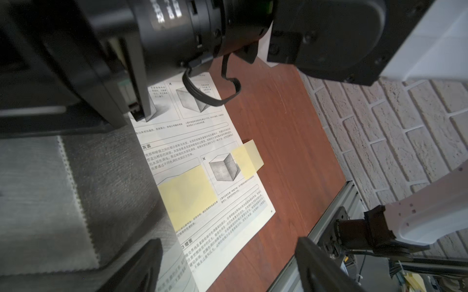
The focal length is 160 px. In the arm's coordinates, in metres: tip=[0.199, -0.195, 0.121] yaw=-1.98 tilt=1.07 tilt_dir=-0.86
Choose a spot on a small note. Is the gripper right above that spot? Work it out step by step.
Small note: at (248, 159)
Going straight down, the gripper lands at: (166, 236)
Offset right in the image ≈ 0.123 m
Offset up in the image ≈ 0.110 m
Image right, in the arm's axes = (cos(yaw), sin(yaw)) = (cos(-1.98), sin(-1.98)) = (-0.398, -0.917)
Image up, in the arm's axes = (-sin(yaw), cos(yaw)) = (0.917, -0.398)
Move = offset right × image right + offset up × image up = 0.123 × (-0.398, -0.917) + 0.110 × (0.917, -0.398) = (0.052, -0.157) m
Target = tip + move = (0.199, -0.195) + (0.052, -0.157) = (0.251, -0.352) m
Length of the move = √(0.052² + (-0.157)²) = 0.165 m
Lined up (within 0.02 m)? 0.165 ≥ 0.02, so no
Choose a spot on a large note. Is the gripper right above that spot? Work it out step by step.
Large note: at (188, 194)
Going straight down, the gripper lands at: (166, 236)
Offset right in the image ≈ 0.021 m
Offset up in the image ≈ 0.043 m
Image right, in the arm's axes = (cos(yaw), sin(yaw)) = (cos(-1.98), sin(-1.98)) = (-0.398, -0.917)
Image up, in the arm's axes = (-sin(yaw), cos(yaw)) = (0.917, -0.398)
Move = offset right × image right + offset up × image up = 0.021 × (-0.398, -0.917) + 0.043 × (0.917, -0.398) = (0.031, -0.036) m
Target = tip + move = (0.199, -0.195) + (0.031, -0.036) = (0.230, -0.231) m
Length of the move = √(0.031² + (-0.036)²) = 0.048 m
Lined up (within 0.02 m)? 0.048 ≥ 0.02, so no
